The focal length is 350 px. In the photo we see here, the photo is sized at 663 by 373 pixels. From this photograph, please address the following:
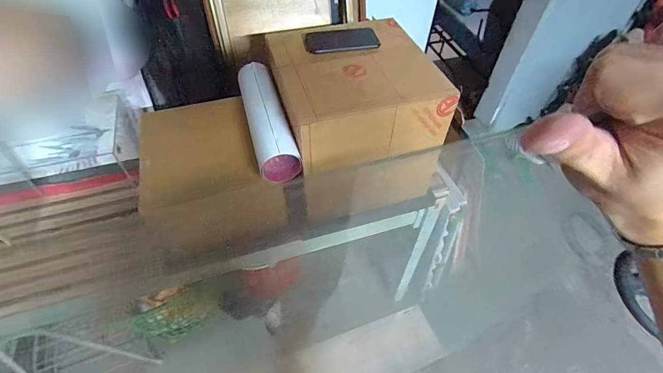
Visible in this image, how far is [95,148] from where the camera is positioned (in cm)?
89.4

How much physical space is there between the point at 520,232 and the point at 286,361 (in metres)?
0.998

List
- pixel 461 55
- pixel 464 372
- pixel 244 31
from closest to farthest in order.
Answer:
pixel 244 31
pixel 464 372
pixel 461 55

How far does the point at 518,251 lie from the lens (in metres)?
1.324

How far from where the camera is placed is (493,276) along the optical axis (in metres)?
1.422

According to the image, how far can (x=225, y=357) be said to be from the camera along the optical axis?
131.0cm

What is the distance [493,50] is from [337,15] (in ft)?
4.312

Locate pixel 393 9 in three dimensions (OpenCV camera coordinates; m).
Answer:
(0.284, -0.809, 1.607)

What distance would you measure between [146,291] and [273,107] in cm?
93.3

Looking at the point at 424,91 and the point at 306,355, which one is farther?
the point at 306,355

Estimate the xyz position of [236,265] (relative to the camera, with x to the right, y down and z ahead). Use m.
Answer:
(-0.362, 0.302, 1.339)

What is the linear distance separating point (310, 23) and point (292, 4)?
2.82 inches

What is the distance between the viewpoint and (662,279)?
0.225 meters

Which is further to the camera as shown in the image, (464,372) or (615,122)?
(464,372)

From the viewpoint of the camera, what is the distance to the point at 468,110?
252.4 centimetres

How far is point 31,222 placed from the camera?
0.993 metres

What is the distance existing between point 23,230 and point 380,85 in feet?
3.572

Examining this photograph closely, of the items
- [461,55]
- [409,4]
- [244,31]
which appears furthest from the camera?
[461,55]

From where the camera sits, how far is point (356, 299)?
1441 millimetres

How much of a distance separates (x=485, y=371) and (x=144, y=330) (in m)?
1.262

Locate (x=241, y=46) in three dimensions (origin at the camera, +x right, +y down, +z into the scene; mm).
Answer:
(-247, -382, 965)

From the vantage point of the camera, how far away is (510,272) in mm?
1366

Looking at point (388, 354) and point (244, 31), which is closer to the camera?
point (244, 31)
